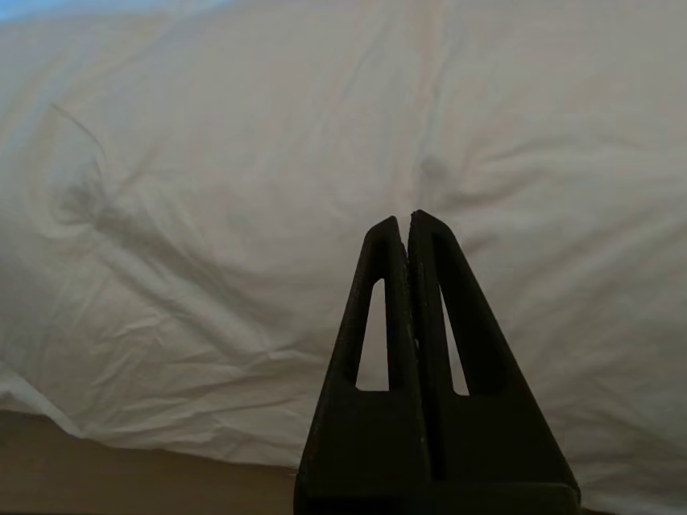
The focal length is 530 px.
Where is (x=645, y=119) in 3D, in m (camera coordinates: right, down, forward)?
(0.226, -0.104, 0.392)

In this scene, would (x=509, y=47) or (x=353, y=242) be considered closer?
(x=353, y=242)

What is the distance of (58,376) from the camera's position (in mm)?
542

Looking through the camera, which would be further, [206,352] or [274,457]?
[274,457]

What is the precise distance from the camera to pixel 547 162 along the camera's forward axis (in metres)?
0.395

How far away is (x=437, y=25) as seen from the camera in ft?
1.722

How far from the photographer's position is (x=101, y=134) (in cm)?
49.6

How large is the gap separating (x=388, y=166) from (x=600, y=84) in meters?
0.179

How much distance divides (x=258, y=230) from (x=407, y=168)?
0.132 metres

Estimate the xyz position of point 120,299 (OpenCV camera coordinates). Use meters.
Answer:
(-0.208, 0.040, 0.502)

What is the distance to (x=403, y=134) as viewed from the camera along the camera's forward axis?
0.432m

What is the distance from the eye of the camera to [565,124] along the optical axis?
403 mm

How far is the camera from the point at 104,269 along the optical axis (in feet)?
1.642

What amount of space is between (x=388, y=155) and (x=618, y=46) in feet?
0.718

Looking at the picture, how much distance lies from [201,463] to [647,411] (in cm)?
65.7

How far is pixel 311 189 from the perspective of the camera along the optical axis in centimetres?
43.7

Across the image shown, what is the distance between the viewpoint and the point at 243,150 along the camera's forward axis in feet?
1.517

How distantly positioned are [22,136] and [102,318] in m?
0.190

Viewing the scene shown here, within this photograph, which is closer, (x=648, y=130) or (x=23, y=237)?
(x=648, y=130)

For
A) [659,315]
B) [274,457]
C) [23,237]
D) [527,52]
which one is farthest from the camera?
[274,457]

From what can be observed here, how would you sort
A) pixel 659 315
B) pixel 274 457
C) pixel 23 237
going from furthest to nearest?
pixel 274 457 > pixel 23 237 > pixel 659 315

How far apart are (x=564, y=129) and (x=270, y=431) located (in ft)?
1.268

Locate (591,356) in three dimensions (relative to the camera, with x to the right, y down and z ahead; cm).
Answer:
(19.2, 7.7, 40.7)
